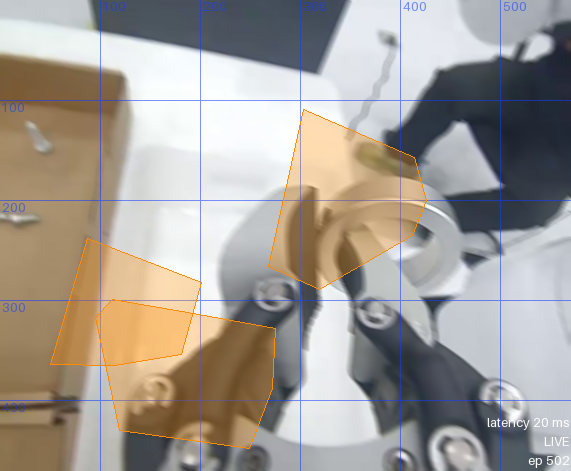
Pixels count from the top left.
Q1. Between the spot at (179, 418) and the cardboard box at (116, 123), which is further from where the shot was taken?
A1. the cardboard box at (116, 123)

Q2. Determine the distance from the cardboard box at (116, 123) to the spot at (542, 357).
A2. 18.8 in

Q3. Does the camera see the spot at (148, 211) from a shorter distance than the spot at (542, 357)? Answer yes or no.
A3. no

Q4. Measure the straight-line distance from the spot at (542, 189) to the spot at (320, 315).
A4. 35.9 in

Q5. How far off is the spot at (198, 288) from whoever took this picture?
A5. 14.9 in

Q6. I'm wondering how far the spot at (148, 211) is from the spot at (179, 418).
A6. 14.0 in

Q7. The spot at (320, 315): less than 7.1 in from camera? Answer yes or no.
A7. no

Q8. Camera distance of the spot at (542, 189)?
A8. 36.2 in

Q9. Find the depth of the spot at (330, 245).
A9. 4.9 in

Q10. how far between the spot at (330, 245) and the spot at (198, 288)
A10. 11.0 in

